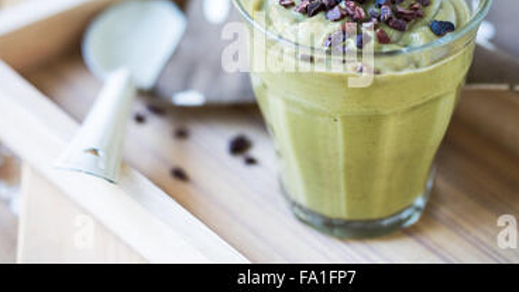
What's the range from the camera to the white ceramic scoop?
1) 24 centimeters 2) 46 centimeters
2)
Is the spot at 251,123 farther from the camera than the spot at 374,90, or is it the other way around?
1) the spot at 374,90 2) the spot at 251,123
2)
Give the depth of the glass base relative to the camera.
1) 43 centimeters 2) 11 centimeters 3) 22 centimeters 4) 85 centimeters
1)
Give the depth of the green avocado smoothie relative to the camera.
1) 4 centimeters 2) 39 centimeters 3) 9 centimeters 4) 19 centimeters
2)
What depth does the camera see the spot at 51,133 at?
1) 43 centimeters 2) 26 centimeters
1)
Can you tell if the spot at 392,124 is more than 20 centimeters away from the camera?
1) Yes 2) No
1)
The green avocado smoothie at 377,114 and the glass base at 365,224: distance?
1) 6 centimeters 2) 10 centimeters 3) 3 centimeters 4) 18 centimeters
1)
